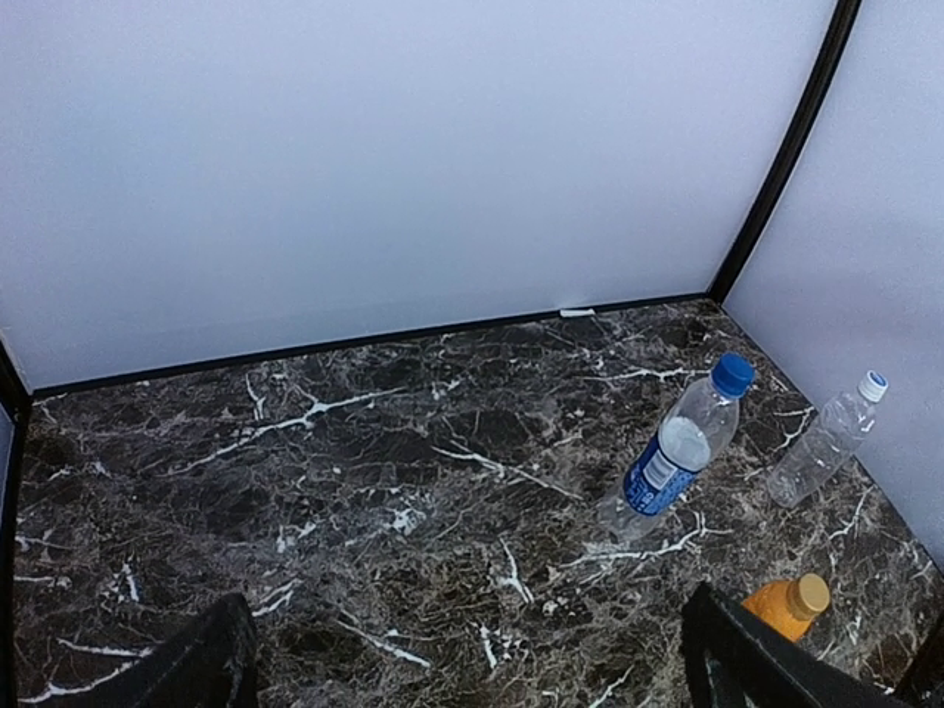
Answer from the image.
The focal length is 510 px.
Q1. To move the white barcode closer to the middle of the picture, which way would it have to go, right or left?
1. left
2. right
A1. 1

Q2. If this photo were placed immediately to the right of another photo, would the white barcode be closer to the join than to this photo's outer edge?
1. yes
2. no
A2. 2

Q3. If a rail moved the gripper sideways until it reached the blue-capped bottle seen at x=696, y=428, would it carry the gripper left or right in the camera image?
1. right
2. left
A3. 1

